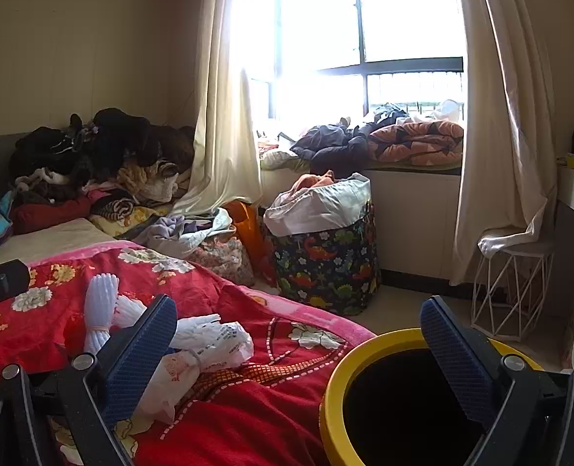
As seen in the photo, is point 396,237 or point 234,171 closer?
point 396,237

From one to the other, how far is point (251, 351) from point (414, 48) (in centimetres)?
229.7

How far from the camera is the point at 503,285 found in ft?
3.931

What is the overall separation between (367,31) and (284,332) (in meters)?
2.410

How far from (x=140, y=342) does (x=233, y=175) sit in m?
1.887

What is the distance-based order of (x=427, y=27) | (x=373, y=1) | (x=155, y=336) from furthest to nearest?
(x=373, y=1), (x=427, y=27), (x=155, y=336)

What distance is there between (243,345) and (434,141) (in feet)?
4.508

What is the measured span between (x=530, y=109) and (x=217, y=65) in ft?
5.871

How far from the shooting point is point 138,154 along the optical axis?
1.624 metres

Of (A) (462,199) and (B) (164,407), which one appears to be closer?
(B) (164,407)

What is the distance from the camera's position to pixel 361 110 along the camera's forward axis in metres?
2.156

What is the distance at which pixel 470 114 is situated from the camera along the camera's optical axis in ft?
3.292

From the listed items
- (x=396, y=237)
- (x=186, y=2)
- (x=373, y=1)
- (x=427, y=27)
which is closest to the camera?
(x=396, y=237)

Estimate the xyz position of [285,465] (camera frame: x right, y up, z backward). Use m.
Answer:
(-0.004, -0.225, -0.225)

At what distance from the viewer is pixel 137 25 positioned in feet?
6.750

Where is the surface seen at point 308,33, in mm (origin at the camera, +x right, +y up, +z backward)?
(178, 1804, -2282)

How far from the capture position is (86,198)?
150.8cm

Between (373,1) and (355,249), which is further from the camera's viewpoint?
(373,1)

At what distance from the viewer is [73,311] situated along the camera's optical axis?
1.329 feet

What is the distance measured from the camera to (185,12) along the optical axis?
2160mm

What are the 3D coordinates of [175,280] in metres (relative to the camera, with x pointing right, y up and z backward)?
(-0.214, -0.093, -0.547)

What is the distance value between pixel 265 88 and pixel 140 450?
110.62 inches

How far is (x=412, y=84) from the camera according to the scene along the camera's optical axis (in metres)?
1.875
